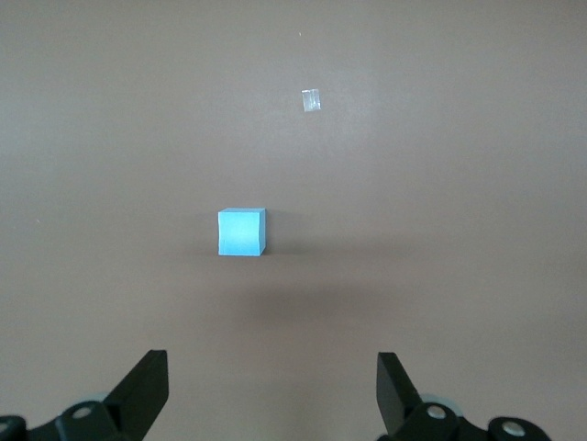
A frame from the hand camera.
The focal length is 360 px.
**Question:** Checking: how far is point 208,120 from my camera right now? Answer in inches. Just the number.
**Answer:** 20.6

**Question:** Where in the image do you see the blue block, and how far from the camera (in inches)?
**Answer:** 240,233, 19.5 in

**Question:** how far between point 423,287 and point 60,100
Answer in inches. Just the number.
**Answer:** 24.4

